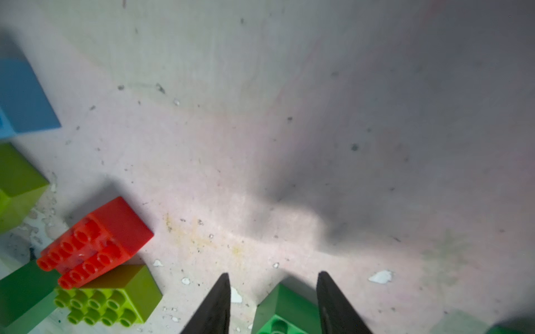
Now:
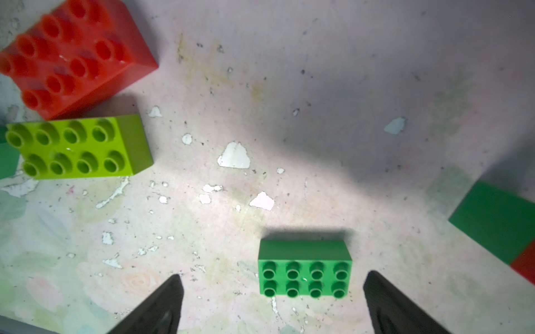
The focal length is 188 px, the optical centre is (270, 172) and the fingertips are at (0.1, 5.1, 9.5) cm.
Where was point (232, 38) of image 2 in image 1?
[208, 215]
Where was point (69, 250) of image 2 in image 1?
out of view
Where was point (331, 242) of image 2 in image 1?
out of view
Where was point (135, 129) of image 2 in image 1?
[144, 280]
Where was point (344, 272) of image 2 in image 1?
out of view
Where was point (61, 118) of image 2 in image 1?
[87, 287]
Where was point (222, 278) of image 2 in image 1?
out of view
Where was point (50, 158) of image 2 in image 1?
[83, 314]
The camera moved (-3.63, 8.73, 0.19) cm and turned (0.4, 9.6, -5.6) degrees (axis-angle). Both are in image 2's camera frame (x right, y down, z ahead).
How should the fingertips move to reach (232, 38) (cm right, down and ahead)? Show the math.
Match in image 1: (208, 215)
Lens distortion: small
With the camera's turn undone = (208, 215) rotated by (-0.4, -9.6, 5.6) degrees = (166, 211)
Parallax in y = 211 - 38 = 173 px
Pixels from centre = 211 - 172 = 39 px
Depth = (focal length * move down - pixels from centre * move ahead) / parallax = (188 * 8.73 - 39 * 0.19) / 173 = (1641.24 - 7.41) / 173 = 1633.83 / 173 = 9.4 cm
Right of the camera ≈ -1.9 cm
Down from the camera ≈ -6.3 cm
From the fingertips = (right, down, depth) - fingertips = (-1.9, -6.3, 9.4) - (0.1, 5.1, 9.5) = (-2.0, -11.4, -0.1) cm
Between the fingers? no
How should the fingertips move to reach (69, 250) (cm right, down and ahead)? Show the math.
Match in image 1: out of view, so can't triangulate
Estimated depth ≈ 15.7 cm
Right of the camera ≈ -16.8 cm
Down from the camera ≈ 6.1 cm
From the fingertips = (right, down, depth) - fingertips = (-16.8, 6.1, 15.7) - (0.1, 5.1, 9.5) = (-16.9, 1.0, 6.2) cm
Between the fingers? no
